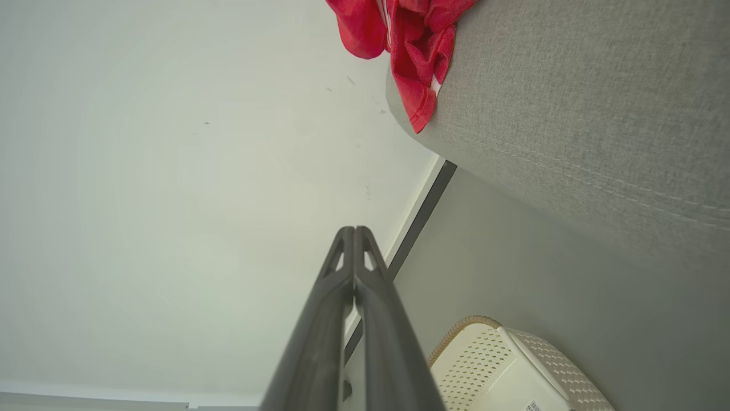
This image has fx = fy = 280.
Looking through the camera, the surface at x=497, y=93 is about 212 millimeters away.
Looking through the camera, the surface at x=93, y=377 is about 806 millimeters away.
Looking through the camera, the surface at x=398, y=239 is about 789 millimeters away.
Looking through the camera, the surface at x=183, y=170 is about 581 millimeters away.
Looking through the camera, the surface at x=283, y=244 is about 724 millimeters away.
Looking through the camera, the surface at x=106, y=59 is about 455 millimeters away.
